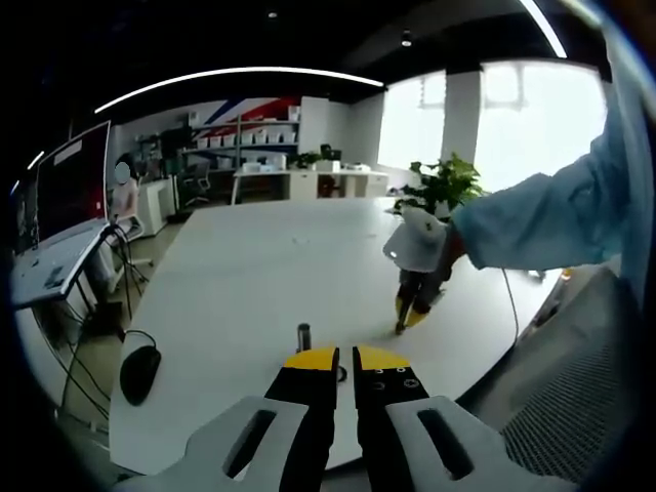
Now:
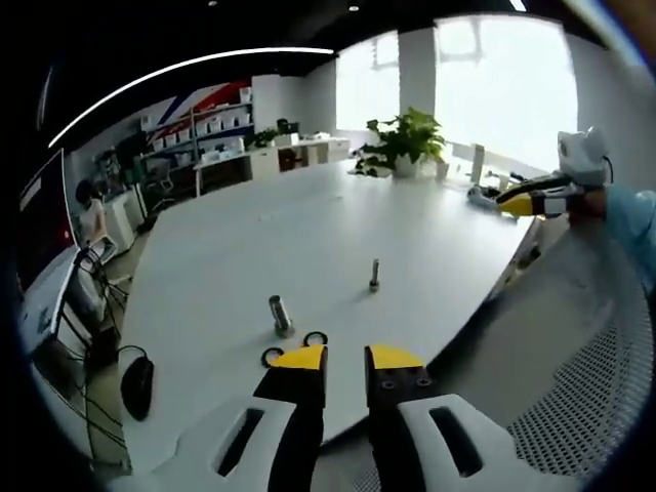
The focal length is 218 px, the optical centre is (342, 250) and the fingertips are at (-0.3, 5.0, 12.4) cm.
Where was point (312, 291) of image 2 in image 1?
[337, 323]
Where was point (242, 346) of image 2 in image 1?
[257, 361]
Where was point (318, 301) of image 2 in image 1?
[342, 334]
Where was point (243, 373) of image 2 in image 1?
[253, 384]
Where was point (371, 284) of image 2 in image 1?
[398, 327]
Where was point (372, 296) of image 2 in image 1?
[396, 338]
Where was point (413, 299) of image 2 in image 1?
[434, 347]
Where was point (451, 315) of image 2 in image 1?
[467, 366]
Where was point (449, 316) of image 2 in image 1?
[465, 367]
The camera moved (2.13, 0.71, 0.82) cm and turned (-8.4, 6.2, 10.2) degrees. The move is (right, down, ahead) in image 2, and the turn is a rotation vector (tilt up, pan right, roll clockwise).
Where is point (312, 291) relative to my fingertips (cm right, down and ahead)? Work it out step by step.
Match in image 1: (337, 323)
Lens distortion: too large to triangulate
Estimated depth ~ 37.6 cm
Right of the camera ~ -5.4 cm
Down from the camera ~ 7.3 cm
Offset = (right, down, depth) - fingertips = (-5.4, 7.3, 37.6) - (-0.3, 5.0, 12.4) = (-5.1, 2.3, 25.2) cm
Between the fingers? no
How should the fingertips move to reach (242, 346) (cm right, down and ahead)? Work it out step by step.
Match in image 1: (257, 361)
Lens distortion: too large to triangulate
Estimated depth ~ 27.6 cm
Right of the camera ~ -15.0 cm
Down from the camera ~ 14.4 cm
Offset = (right, down, depth) - fingertips = (-15.0, 14.4, 27.6) - (-0.3, 5.0, 12.4) = (-14.7, 9.4, 15.2) cm
Between the fingers? no
